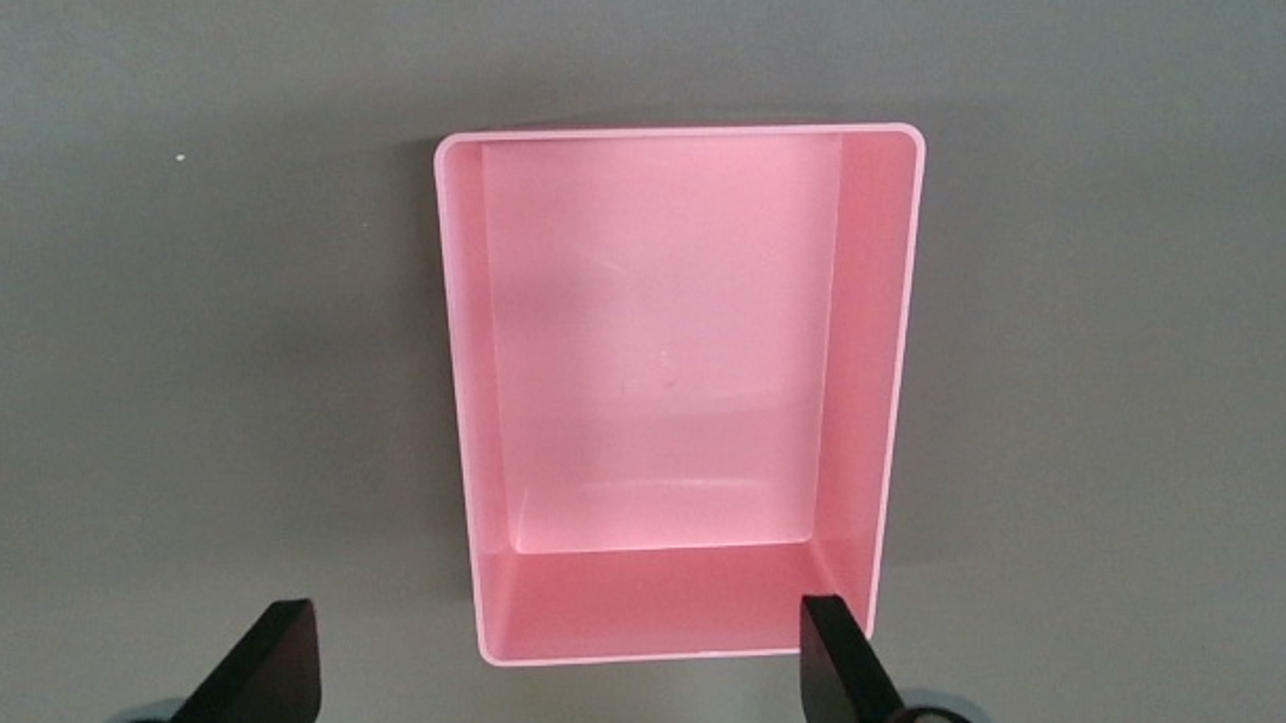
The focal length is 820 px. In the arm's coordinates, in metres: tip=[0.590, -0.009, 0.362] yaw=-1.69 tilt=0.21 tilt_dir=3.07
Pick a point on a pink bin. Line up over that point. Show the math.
Pink bin: at (671, 375)
Going straight down, the gripper lands at: (584, 224)
Offset right in the picture ~ 0.056 m
Offset up in the picture ~ -0.103 m
Picture right, in the arm's axes = (cos(yaw), sin(yaw)) = (cos(-1.69), sin(-1.69)) = (-0.119, -0.993)
Picture up, in the arm's axes = (-sin(yaw), cos(yaw)) = (0.993, -0.119)
Move = offset right * picture right + offset up * picture up = 0.056 * (-0.119, -0.993) + (-0.103) * (0.993, -0.119) = (-0.109, -0.043) m
Target = tip + move = (0.590, -0.009) + (-0.109, -0.043) = (0.481, -0.052) m
Distance to move = sqrt((-0.109)**2 + (-0.043)**2) = 0.117 m
Lined up before moving (within 0.02 m)? 0.117 >= 0.02, so no
